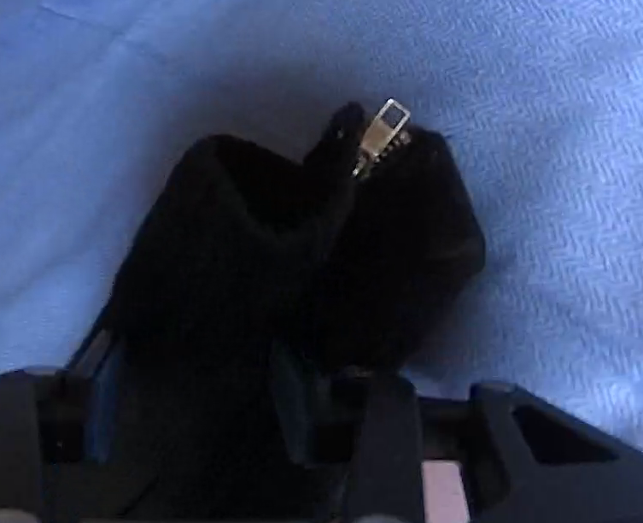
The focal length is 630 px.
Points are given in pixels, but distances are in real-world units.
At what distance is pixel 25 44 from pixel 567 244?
35.8 centimetres

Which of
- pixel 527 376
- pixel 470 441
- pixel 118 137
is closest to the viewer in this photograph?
pixel 470 441

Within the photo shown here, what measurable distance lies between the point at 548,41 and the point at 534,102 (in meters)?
0.016

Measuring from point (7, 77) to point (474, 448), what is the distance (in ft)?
1.246

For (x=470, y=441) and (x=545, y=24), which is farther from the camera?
(x=545, y=24)

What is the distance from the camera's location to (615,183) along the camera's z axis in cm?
13.1

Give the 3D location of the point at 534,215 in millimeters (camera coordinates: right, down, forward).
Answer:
(49, -10, 141)

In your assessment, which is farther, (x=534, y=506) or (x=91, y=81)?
(x=91, y=81)

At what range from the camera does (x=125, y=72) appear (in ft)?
0.903

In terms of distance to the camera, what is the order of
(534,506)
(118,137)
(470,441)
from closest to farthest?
(534,506), (470,441), (118,137)

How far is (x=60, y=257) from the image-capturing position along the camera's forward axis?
262 mm

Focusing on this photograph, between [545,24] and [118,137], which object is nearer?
[545,24]

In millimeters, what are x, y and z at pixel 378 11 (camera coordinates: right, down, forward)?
(19, -74, 184)

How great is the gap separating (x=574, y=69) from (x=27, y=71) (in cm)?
31.9

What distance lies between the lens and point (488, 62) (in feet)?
0.515

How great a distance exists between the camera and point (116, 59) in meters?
0.285

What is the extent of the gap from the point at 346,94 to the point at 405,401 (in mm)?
114

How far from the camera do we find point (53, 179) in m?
0.287

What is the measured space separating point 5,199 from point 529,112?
0.272m

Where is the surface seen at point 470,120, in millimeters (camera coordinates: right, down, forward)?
(39, -35, 158)

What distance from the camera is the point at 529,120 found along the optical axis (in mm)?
147

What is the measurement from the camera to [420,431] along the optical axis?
0.281 ft

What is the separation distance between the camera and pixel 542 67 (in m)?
0.147
